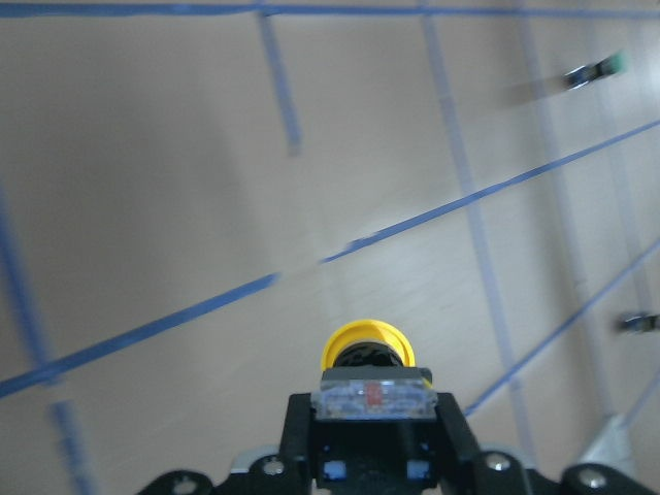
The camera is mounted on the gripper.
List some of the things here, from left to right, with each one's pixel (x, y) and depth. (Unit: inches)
blue tape: [18, 384], 12.0 in
blue tape: [32, 335], 12.3 in
blue tape: [62, 413], 12.5 in
blue tape: [95, 352], 13.2 in
blue tape: [283, 90], 17.9 in
blue tape: [490, 281], 24.9 in
blue tape: [560, 189], 30.5 in
small black object: [615, 64], 30.6 in
blue tape: [617, 159], 36.3 in
blue tape: [634, 34], 40.7 in
small black object: [639, 322], 33.4 in

